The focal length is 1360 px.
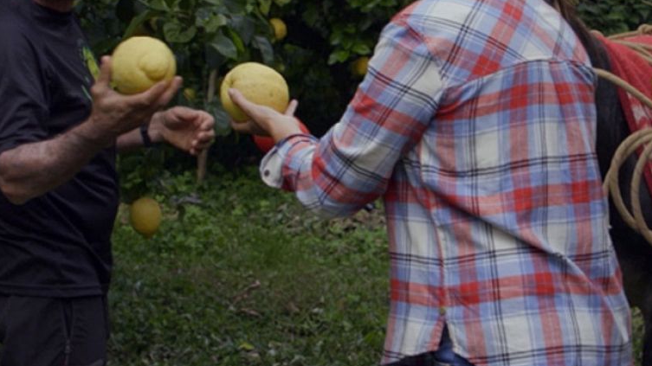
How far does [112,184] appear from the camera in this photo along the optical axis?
11.9ft

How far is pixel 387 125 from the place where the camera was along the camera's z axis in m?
2.53

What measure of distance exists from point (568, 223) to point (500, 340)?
0.26 meters

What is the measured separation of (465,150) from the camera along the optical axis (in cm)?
256

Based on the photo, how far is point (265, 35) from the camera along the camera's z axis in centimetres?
418

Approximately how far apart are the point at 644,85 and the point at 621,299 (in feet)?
4.95

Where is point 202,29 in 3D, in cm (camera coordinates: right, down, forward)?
(-33, -41, 365)

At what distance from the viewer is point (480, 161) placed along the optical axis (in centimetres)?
255

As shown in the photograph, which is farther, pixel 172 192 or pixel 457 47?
pixel 172 192

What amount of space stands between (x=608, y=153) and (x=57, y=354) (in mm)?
1700

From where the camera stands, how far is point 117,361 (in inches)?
225

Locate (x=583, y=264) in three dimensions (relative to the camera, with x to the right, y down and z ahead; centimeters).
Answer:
(50, 16, 262)

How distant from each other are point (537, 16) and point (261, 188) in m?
6.03

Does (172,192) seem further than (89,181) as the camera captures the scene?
Yes

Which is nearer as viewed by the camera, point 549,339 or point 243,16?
point 549,339

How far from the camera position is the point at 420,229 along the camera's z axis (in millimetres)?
2625

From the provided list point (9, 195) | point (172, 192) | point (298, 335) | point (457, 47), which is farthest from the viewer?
point (172, 192)

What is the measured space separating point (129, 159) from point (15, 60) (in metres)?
1.19

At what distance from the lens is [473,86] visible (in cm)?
254

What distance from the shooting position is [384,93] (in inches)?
99.7

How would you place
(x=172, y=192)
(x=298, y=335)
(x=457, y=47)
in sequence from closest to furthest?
1. (x=457, y=47)
2. (x=298, y=335)
3. (x=172, y=192)

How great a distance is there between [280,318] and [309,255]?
1.07 meters

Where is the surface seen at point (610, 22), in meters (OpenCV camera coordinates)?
(1.97, -1.11, 9.26)
